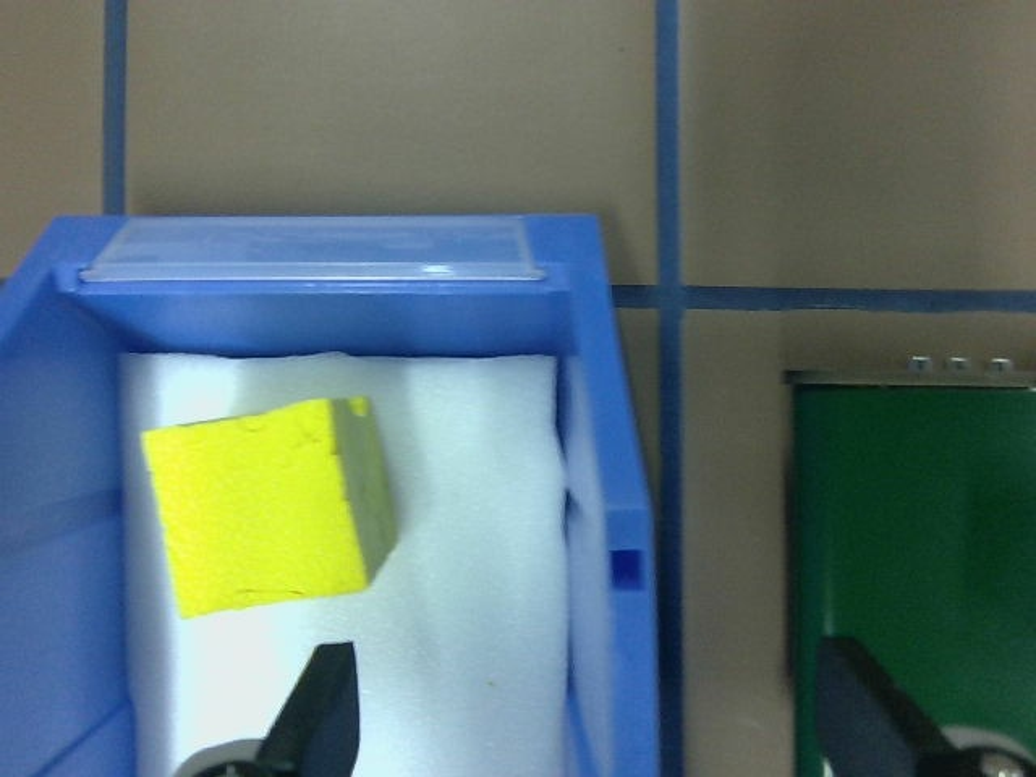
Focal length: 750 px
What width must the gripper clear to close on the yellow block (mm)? roughly 73 mm
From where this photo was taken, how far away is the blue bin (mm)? roughly 254 mm
